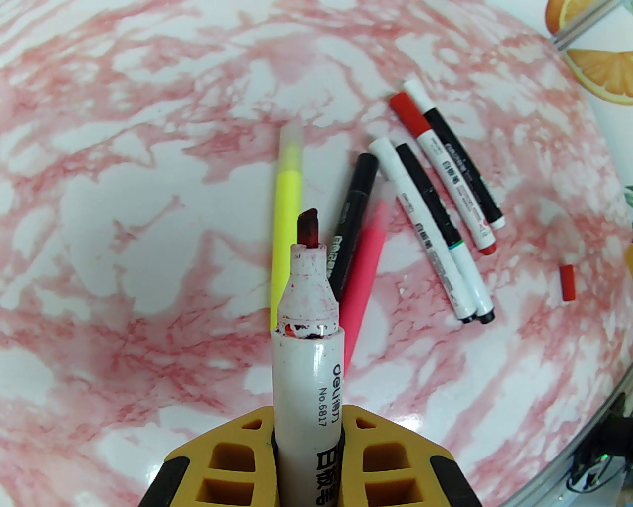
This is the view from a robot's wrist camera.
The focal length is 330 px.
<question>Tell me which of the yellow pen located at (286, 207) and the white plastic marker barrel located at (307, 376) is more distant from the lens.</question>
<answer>The yellow pen.</answer>
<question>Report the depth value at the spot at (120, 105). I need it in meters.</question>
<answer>0.187 meters.</answer>
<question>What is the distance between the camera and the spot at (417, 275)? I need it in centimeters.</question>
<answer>22.1 centimeters.</answer>
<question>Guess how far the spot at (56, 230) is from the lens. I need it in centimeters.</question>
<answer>16.1 centimeters.</answer>
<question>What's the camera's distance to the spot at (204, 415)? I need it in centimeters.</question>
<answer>16.6 centimeters.</answer>
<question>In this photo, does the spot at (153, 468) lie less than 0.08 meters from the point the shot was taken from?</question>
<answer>No.</answer>
